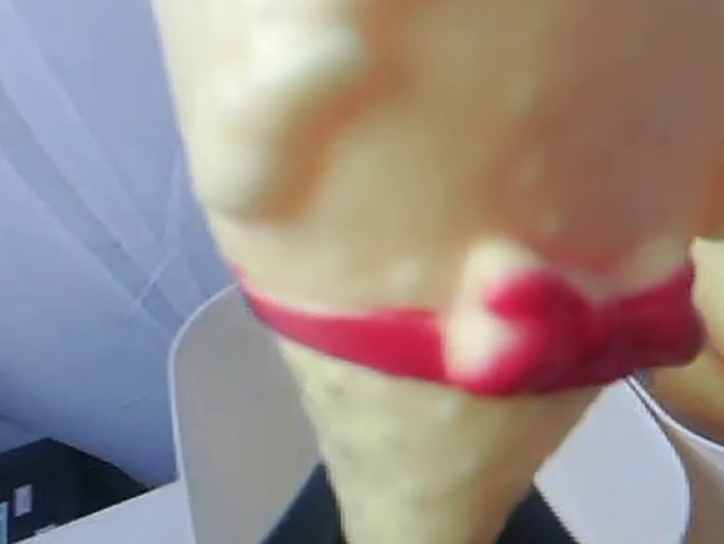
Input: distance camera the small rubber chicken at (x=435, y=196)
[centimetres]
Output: 7.3
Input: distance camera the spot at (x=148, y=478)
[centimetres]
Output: 81.9
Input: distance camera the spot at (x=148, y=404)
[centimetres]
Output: 75.6
